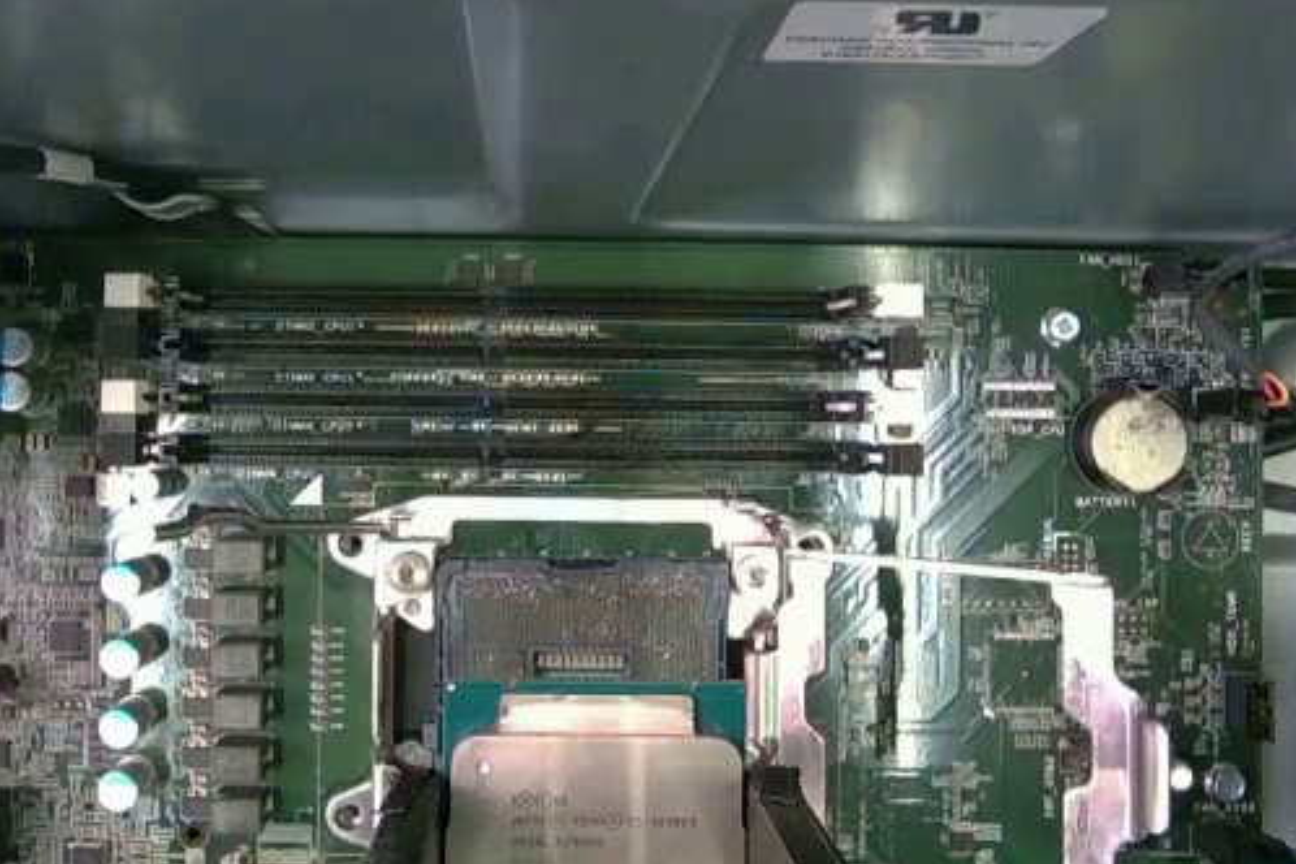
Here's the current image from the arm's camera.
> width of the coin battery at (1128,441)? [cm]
Somewhere near 2.4 centimeters.
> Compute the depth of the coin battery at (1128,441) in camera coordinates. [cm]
21.0 centimeters, roughly.
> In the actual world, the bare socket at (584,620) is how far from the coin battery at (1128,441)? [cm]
They're about 11.7 centimeters apart.
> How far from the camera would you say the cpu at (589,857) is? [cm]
15.0 centimeters.
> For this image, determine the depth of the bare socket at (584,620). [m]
Around 0.211 meters.
